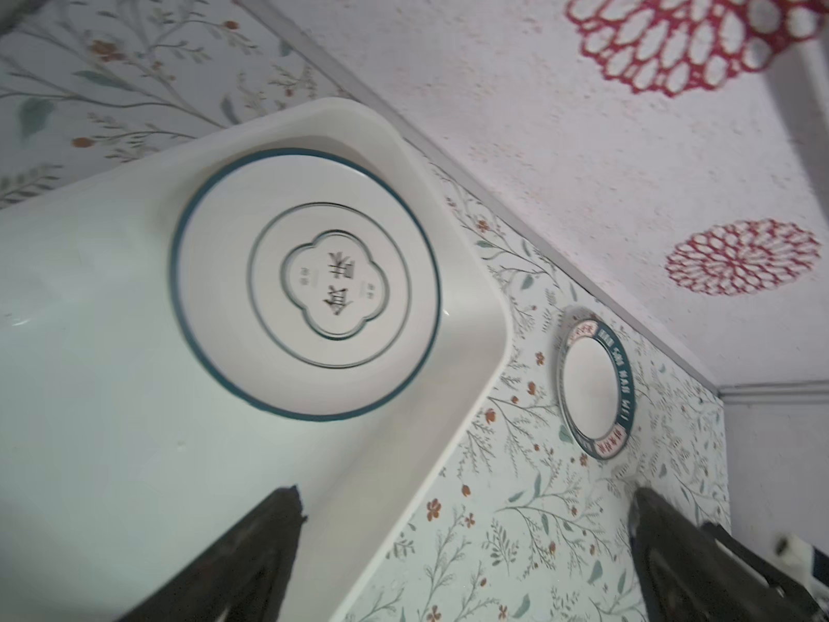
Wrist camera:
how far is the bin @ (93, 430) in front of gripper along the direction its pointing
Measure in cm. approximately 9.1 centimeters
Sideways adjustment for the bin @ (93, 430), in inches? left by 8.4 inches
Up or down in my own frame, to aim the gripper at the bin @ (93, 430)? down
